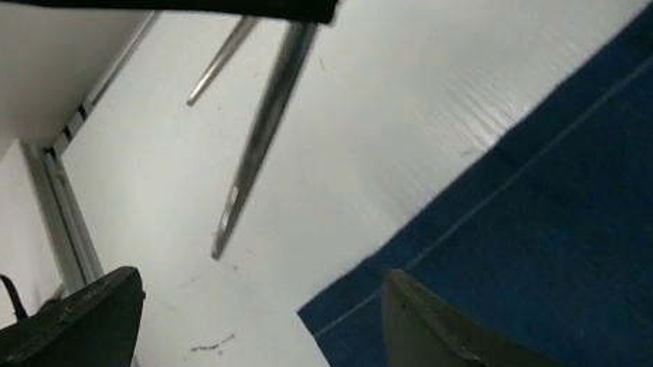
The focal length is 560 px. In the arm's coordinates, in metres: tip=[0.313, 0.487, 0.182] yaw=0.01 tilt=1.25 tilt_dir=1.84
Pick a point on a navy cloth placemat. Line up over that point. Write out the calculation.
Navy cloth placemat: at (574, 241)
Spot straight below the gripper: (469, 324)
Error right in the picture ≈ 0.051 m
Error up in the picture ≈ 0.032 m
Picture right, in the arm's axes = (cos(yaw), sin(yaw)) = (cos(0.01), sin(0.01)) = (1.000, 0.010)
Picture up, in the arm's axes = (-sin(yaw), cos(yaw)) = (-0.010, 1.000)
Move = error right * picture right + error up * picture up = 0.051 * (1.000, 0.010) + 0.032 * (-0.010, 1.000) = (0.051, 0.033) m
Target = tip + move = (0.313, 0.487) + (0.051, 0.033) = (0.364, 0.520) m
Distance to move = sqrt(0.051^2 + 0.033^2) = 0.061 m
Lined up before the move (within 0.02 m)? 0.061 >= 0.02, so no
